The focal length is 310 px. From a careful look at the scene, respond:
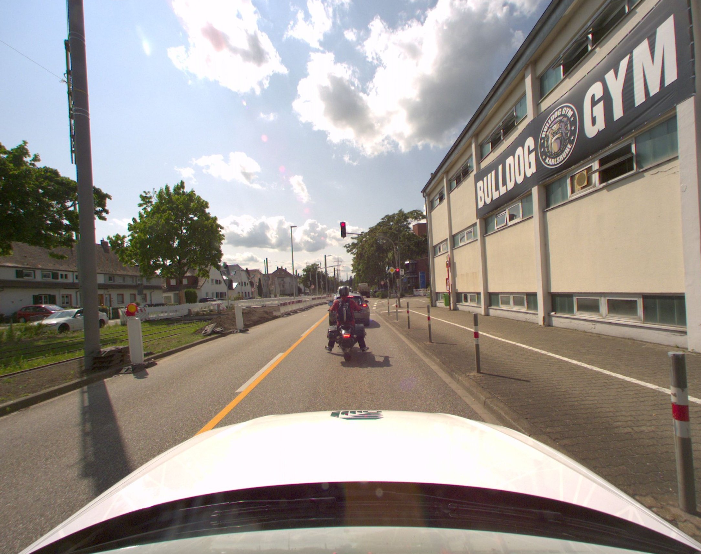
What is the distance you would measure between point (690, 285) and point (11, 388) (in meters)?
12.3

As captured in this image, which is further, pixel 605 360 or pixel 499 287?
pixel 499 287

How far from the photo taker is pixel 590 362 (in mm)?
5115

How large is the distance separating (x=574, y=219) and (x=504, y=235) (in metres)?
3.74

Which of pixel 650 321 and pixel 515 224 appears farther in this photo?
pixel 515 224

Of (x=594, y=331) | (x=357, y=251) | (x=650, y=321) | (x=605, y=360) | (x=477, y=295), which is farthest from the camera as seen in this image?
(x=357, y=251)

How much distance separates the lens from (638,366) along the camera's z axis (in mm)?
4705

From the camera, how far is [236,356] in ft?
25.6

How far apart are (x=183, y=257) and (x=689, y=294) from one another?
30321mm

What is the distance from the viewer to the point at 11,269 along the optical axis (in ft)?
101

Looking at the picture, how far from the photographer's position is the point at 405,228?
57773 mm

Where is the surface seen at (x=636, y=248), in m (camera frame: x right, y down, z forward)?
(5.91, -0.57, 6.48)

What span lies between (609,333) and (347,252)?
229ft

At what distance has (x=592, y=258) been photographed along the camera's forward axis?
764cm

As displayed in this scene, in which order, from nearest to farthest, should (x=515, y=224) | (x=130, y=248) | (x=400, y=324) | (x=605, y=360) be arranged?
(x=605, y=360)
(x=515, y=224)
(x=400, y=324)
(x=130, y=248)

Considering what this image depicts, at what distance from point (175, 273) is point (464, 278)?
23.7 metres

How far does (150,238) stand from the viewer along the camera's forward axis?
24.3 metres

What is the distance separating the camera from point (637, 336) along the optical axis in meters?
6.44

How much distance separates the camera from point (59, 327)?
16.9 meters

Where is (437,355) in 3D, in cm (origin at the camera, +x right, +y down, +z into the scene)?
(182, 163, 649)

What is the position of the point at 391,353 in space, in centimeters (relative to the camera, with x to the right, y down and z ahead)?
(97, 182, 740)

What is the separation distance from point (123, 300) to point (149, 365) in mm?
47374
